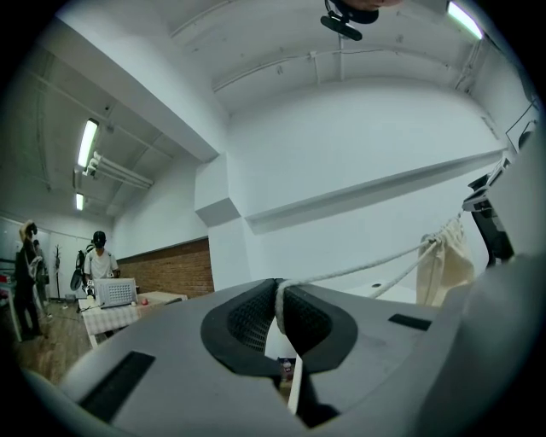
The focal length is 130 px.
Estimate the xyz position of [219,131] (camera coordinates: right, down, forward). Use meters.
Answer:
(-0.595, -0.991, 1.289)

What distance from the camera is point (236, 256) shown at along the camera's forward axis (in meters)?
1.06

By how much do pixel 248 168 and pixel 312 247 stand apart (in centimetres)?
98.7

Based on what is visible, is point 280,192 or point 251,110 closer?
point 280,192

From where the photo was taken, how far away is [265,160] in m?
1.23

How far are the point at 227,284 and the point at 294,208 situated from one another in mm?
924

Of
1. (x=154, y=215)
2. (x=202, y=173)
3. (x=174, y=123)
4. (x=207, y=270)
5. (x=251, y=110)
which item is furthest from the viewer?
(x=154, y=215)

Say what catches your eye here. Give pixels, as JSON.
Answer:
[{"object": "dark cap", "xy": [100, 236]}]

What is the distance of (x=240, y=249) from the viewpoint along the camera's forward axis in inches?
41.95

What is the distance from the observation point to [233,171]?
1.20 meters

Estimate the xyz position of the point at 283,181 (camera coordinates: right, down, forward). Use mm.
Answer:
(115, -306, 1117)

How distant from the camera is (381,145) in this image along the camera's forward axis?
891 mm

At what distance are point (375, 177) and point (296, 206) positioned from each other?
0.73m

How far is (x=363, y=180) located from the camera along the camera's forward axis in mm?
897

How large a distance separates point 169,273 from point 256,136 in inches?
90.75

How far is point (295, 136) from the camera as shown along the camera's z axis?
1184 millimetres

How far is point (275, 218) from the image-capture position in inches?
48.41

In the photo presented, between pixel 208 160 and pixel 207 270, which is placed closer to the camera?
pixel 208 160
